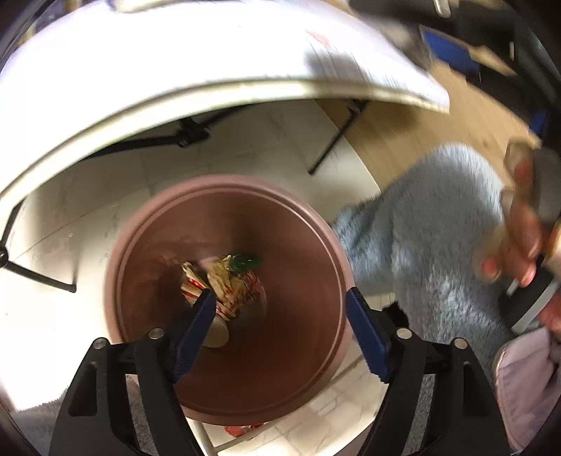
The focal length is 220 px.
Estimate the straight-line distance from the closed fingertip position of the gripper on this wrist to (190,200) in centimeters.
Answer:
14.5

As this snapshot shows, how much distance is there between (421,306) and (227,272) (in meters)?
0.33

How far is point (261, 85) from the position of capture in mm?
100

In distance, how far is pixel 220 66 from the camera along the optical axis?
0.08 metres

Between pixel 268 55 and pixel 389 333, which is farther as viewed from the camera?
pixel 268 55

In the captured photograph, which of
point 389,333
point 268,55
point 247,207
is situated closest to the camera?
point 389,333

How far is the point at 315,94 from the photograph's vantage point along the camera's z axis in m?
0.12

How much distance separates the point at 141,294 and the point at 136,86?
22.1 cm

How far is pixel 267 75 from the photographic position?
9.7 centimetres

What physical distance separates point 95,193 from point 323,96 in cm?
63.4

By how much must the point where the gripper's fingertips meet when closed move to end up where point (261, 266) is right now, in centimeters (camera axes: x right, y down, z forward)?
(-3.3, 2.8, 28.0)

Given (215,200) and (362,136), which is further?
(362,136)

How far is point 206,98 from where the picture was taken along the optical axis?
88 mm

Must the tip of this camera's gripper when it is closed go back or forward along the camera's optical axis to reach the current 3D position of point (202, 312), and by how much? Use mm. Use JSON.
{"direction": "back", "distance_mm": 40}

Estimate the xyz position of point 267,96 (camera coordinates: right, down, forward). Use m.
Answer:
(-0.007, -0.079, 0.107)

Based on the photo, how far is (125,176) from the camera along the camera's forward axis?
0.48m

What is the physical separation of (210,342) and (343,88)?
0.42 meters

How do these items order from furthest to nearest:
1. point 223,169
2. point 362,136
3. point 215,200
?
point 362,136, point 223,169, point 215,200

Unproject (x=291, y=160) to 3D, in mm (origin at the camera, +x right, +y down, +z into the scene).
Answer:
(41, -240, 690)

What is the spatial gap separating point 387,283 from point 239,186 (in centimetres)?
21.4

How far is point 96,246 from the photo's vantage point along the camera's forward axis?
0.41m

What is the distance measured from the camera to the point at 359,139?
0.78m

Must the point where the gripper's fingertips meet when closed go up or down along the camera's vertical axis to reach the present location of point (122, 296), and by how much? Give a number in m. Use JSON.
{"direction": "down", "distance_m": 0.026}

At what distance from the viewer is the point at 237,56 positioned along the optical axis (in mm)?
85

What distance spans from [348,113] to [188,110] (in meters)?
0.84

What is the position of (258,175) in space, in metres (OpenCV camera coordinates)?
(-0.062, -0.173, 0.631)

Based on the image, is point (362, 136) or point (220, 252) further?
point (362, 136)
